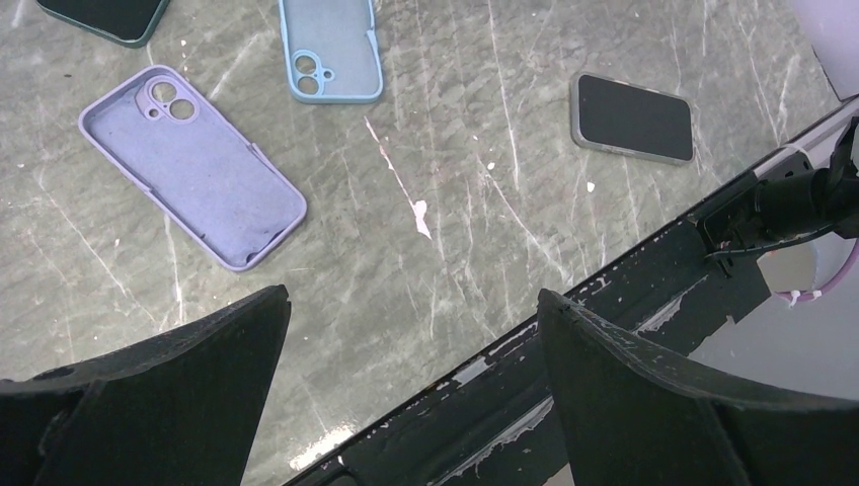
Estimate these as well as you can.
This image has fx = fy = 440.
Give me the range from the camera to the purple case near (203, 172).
Approximately 316 mm

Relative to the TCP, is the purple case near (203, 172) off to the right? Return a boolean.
False

